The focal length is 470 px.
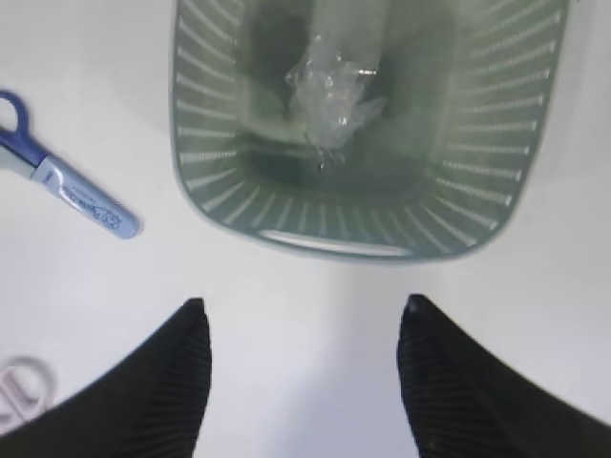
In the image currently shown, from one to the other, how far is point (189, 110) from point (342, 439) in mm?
227

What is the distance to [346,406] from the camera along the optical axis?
302 mm

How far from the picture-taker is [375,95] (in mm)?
279

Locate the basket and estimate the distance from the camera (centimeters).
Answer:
(286, 234), 22.1 centimeters

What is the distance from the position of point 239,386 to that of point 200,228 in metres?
0.10

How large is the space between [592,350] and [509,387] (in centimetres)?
26.9

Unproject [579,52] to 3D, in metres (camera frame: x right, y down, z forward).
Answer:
(0.159, -0.093, 0.276)

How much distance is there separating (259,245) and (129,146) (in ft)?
0.33

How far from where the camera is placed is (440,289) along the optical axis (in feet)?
0.96

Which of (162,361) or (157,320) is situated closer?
(162,361)

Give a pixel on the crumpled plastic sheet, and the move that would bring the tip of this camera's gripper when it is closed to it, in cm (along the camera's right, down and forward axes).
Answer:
(328, 91), offset (1.4, -9.7, 15.8)

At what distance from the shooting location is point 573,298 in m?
0.29

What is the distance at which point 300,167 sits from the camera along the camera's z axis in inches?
11.20

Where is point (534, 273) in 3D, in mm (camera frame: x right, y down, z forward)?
(140, 38, 291)

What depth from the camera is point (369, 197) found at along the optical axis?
0.932 feet

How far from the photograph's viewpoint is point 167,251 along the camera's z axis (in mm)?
293

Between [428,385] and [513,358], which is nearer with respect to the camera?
[428,385]

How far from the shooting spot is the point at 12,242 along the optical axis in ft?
0.96
